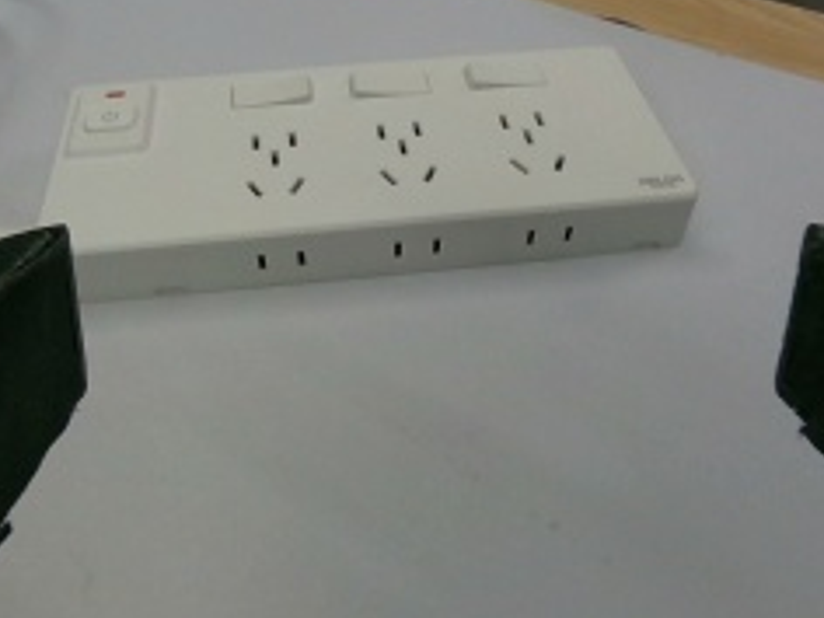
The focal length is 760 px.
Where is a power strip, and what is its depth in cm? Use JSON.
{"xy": [403, 165], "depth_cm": 25.4}
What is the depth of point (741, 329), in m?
0.235
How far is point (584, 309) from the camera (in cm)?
24.2
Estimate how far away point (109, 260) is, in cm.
23.5
